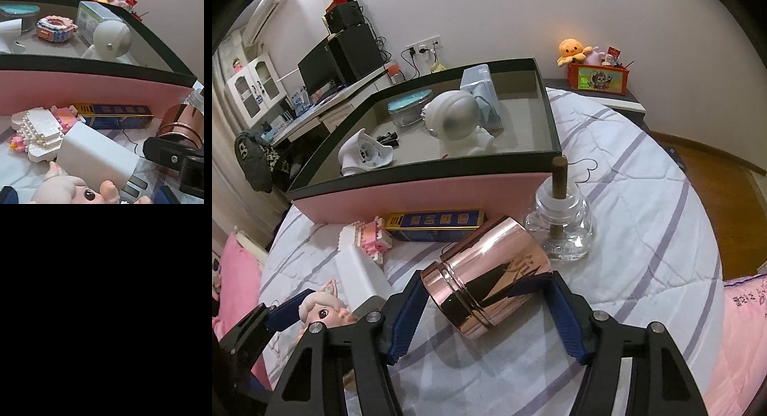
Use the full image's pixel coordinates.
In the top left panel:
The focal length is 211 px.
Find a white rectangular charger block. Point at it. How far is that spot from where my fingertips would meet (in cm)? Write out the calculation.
Where the fingertips would meet: pixel (83, 187), depth ≈ 13.1 cm
White rectangular charger block: pixel (99, 157), depth ≈ 12.8 cm
Forward = object depth - fingertip depth = 12.8 - 13.1 = -0.3 cm
Right of the fingertips ≈ 1.0 cm
Down from the fingertips ≈ -1.9 cm
Total distance = √(forward² + right² + down²) = √((-0.3)² + 1.0² + (-1.9)²) = 2.2 cm
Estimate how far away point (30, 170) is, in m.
0.147
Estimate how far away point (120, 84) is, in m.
0.180
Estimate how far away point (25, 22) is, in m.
0.269
